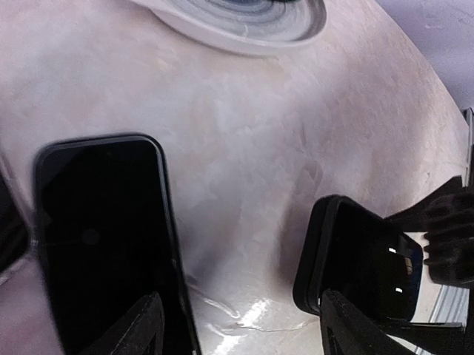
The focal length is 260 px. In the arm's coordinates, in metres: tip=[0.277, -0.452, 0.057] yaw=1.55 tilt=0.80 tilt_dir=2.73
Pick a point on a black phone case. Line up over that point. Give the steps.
Black phone case: at (347, 254)
Going straight down, the gripper lands at: (207, 289)
Error right in the image ≈ 0.075 m
Error up in the image ≈ 0.017 m
Image right, in the arm's axes = (cos(yaw), sin(yaw)) = (cos(1.55), sin(1.55)) = (0.021, 1.000)
Image up, in the arm's axes = (-sin(yaw), cos(yaw)) = (-1.000, 0.021)
Move = error right · image right + error up · image up = 0.075 · (0.021, 1.000) + 0.017 · (-1.000, 0.021) = (-0.015, 0.075) m
Target = tip + move = (0.277, -0.452) + (-0.015, 0.075) = (0.262, -0.377) m
Length of the move = √((-0.015)² + 0.075²) = 0.076 m
Already lined up (within 0.02 m)? 0.076 ≥ 0.02, so no
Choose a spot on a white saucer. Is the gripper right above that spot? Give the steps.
White saucer: at (244, 26)
Going straight down, the gripper lands at: (207, 289)
Error right in the image ≈ 0.022 m
Error up in the image ≈ 0.192 m
Image right, in the arm's axes = (cos(yaw), sin(yaw)) = (cos(1.55), sin(1.55)) = (0.021, 1.000)
Image up, in the arm's axes = (-sin(yaw), cos(yaw)) = (-1.000, 0.021)
Move = error right · image right + error up · image up = 0.022 · (0.021, 1.000) + 0.192 · (-1.000, 0.021) = (-0.192, 0.026) m
Target = tip + move = (0.277, -0.452) + (-0.192, 0.026) = (0.085, -0.426) m
Length of the move = √((-0.192)² + 0.026²) = 0.194 m
Lined up (within 0.02 m)? 0.194 ≥ 0.02, so no
